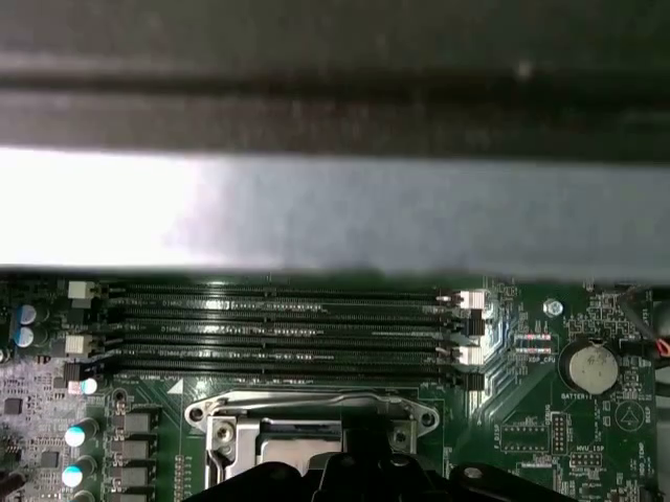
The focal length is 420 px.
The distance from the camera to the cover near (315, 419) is 16.5 cm.
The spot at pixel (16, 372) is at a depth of 16.8 cm.
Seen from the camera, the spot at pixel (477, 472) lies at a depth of 10.2 cm.
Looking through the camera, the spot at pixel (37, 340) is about 16.4 cm away.
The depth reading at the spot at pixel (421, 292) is 17.0 cm.
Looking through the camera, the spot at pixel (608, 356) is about 16.6 cm away.
